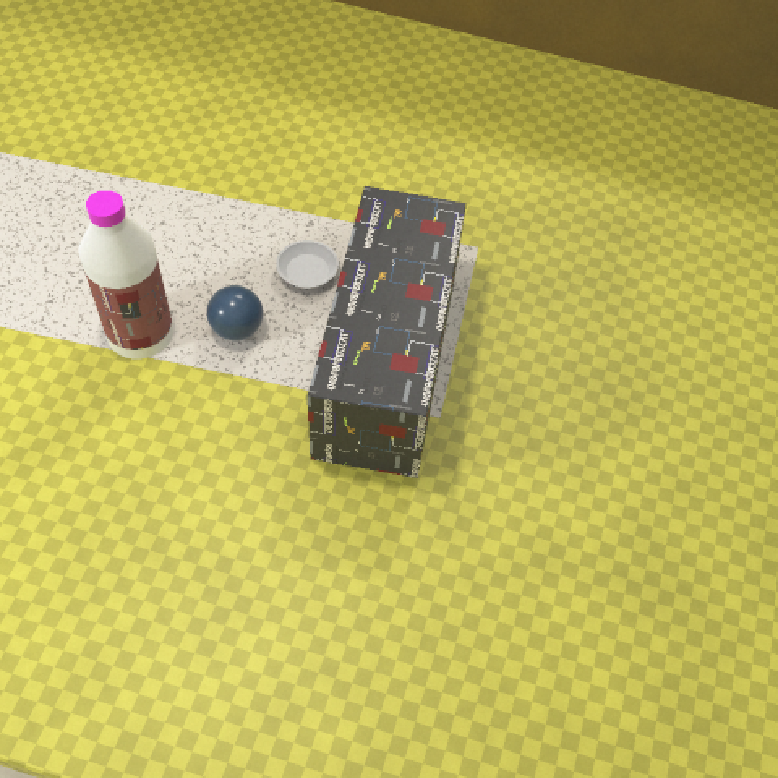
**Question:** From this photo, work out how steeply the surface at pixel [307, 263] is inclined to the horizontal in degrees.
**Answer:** around 1 degree

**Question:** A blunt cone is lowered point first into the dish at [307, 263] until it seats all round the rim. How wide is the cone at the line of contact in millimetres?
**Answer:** around 58 mm

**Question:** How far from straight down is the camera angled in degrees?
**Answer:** around 34 degrees

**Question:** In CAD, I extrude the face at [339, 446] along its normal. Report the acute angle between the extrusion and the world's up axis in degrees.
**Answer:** around 90 degrees

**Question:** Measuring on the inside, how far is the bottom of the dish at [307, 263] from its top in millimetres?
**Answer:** around 11 mm

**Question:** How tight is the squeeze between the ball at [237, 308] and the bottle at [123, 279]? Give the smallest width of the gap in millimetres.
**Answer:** around 35 mm

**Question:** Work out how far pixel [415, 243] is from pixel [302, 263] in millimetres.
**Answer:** around 164 mm

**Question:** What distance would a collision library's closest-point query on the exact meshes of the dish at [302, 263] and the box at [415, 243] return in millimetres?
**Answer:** around 20 mm

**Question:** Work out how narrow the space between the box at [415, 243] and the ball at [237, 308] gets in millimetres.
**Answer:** around 76 mm

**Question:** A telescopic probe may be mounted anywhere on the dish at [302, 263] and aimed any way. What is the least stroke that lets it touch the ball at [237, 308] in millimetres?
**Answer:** around 43 mm

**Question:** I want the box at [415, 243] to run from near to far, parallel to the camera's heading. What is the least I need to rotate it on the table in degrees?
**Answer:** around 7 degrees

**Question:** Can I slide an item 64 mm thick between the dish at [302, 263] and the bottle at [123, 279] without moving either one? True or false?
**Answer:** true

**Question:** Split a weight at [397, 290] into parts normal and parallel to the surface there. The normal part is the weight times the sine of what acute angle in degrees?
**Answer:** around 90 degrees

